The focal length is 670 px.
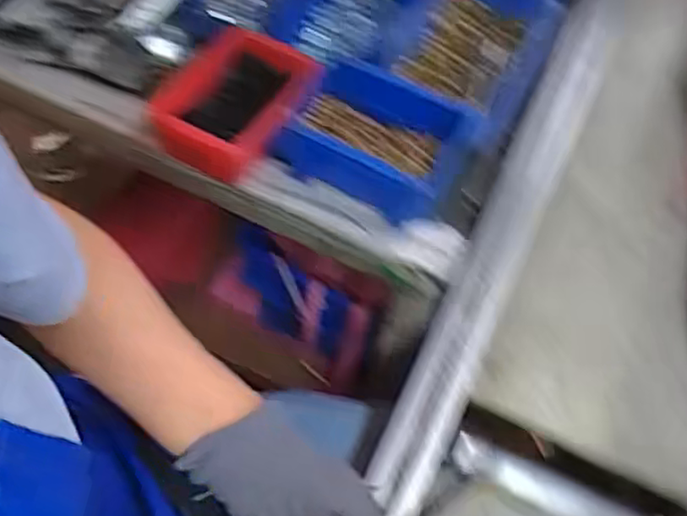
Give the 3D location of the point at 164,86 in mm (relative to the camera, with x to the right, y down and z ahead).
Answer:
(-180, -172, 668)

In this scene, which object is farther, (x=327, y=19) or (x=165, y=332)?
(x=327, y=19)

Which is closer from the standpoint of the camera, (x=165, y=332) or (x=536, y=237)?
(x=165, y=332)

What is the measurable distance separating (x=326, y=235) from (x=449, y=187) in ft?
0.40

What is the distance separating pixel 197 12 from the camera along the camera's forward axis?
0.68 m

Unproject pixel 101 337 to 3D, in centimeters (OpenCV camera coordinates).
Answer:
(-14.9, 4.9, 40.9)

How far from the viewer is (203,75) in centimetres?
66.9

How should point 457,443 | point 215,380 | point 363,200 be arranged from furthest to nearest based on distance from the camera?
point 363,200 → point 457,443 → point 215,380

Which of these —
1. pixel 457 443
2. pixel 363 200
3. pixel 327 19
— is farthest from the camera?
pixel 327 19

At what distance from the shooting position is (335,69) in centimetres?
62.1

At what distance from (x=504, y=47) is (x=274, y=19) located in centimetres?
23.5

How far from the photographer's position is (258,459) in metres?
0.39

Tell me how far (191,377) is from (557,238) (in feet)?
1.28

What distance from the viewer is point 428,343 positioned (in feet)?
1.84

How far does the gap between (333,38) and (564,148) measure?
258mm

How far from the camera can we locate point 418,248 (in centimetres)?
58.1

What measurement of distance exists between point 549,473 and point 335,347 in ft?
1.21

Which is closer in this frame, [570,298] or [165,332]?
[165,332]

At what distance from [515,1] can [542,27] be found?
0.04 m

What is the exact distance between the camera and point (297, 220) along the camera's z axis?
596 mm

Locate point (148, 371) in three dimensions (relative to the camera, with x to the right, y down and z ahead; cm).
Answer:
(-12.1, 7.0, 41.2)

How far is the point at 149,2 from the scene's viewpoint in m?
0.68

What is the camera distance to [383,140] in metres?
0.61
